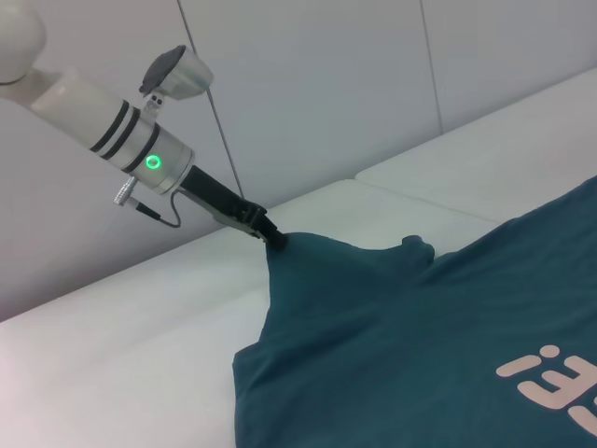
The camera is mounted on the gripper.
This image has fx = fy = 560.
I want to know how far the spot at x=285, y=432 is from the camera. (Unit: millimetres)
Estimated at 396 millimetres.
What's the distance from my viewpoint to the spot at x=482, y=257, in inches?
I'd say 20.8 inches.
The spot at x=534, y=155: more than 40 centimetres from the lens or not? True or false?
True
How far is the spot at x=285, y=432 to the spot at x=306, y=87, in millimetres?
Best guess: 541 millimetres.
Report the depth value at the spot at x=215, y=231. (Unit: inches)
Roughly 31.6 inches.
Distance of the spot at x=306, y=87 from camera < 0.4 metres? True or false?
False
